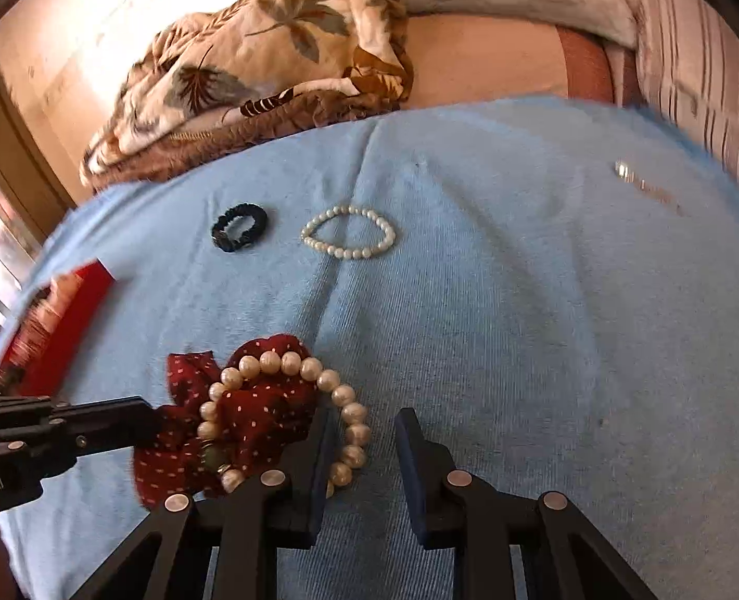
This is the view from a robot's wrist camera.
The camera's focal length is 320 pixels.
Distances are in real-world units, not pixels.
The Euclidean distance from the spot at x=209, y=115 to the spot at x=416, y=261 measures 44.7 cm.
The distance between the lens and the spot at x=548, y=424 is 10.4 cm.
The image puts the spot at x=488, y=360 at a depth of 13.0 cm.
Relative to the camera, the spot at x=563, y=469 sits at a depth of 9.0 cm.
When the spot at x=352, y=155 and the spot at x=416, y=261 are compared by distance to the camera, the closer is the spot at x=416, y=261.
